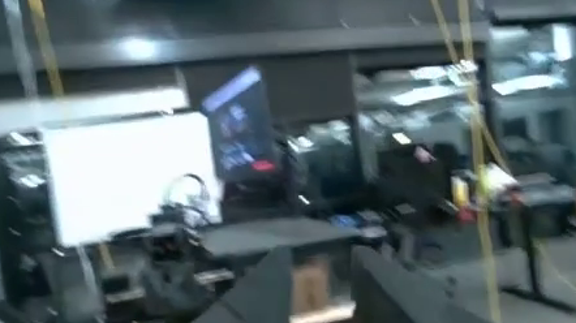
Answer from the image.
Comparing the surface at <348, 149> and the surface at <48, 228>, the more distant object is the surface at <348, 149>.
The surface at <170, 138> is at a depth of 3.12 m.
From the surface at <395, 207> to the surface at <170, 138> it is 1.71 m.
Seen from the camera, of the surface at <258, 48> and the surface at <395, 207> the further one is the surface at <258, 48>.
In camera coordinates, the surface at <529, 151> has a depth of 4.21 m.
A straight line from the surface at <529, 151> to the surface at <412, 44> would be 1.64 m long.
